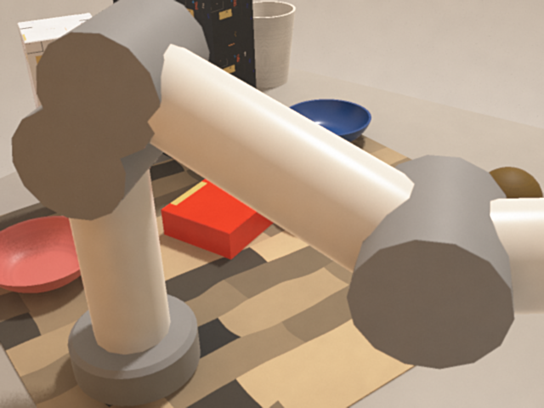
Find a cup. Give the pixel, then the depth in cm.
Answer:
(273, 42), 97.7 cm

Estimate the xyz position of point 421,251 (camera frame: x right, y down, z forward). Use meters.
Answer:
(0.064, 0.020, 0.296)

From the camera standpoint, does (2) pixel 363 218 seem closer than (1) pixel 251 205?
Yes

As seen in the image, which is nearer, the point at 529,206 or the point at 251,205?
the point at 529,206

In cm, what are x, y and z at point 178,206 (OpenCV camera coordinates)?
(-9.2, 0.3, 67.7)

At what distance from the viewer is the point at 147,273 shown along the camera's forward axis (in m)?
0.472

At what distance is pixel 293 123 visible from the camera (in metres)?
0.355

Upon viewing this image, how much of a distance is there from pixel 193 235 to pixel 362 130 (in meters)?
0.269

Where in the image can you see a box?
[212, 220]

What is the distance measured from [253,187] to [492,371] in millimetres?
280

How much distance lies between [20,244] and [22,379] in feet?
0.564

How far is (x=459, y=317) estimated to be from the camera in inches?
12.18

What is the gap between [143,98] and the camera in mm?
368

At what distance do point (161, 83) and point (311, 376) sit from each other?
10.33 inches

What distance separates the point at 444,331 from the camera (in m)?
0.316

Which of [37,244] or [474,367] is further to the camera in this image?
[37,244]

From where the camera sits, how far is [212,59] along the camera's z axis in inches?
27.72

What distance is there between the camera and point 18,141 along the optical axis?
405 millimetres

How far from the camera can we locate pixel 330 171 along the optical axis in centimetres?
33.8

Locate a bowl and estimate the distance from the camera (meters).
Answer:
(37, 255), 0.660 meters
